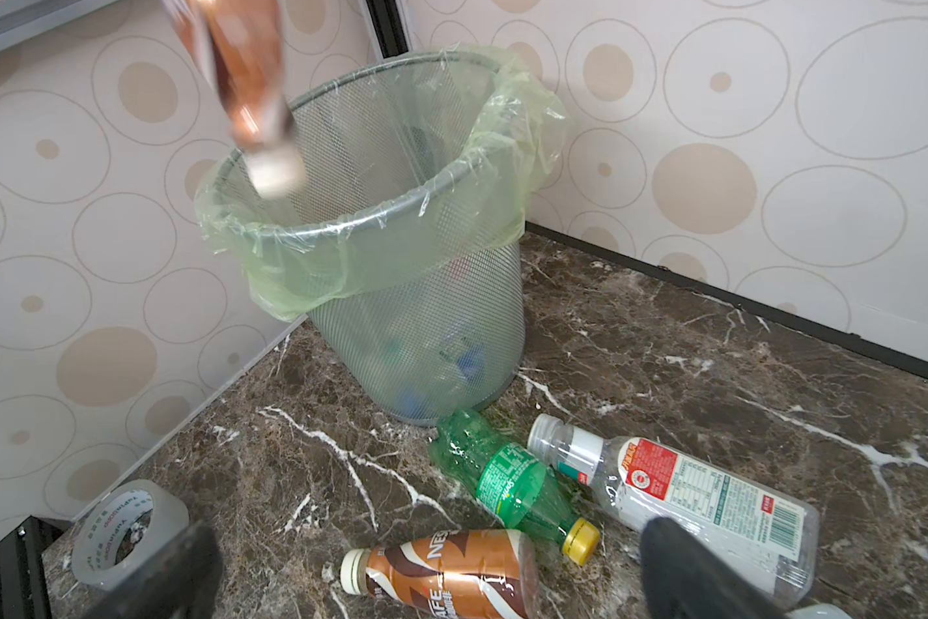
The photo places the brown bottle at [467, 576] at a depth of 33 centimetres.
To fit around the green bottle at [506, 478], the fingers should spread 5 centimetres.
As far as I can tell, the green bottle at [506, 478] is 37 centimetres from the camera.
The green bottle at [506, 478] and the brown bottle at [467, 576] sit about 8 centimetres from each other.
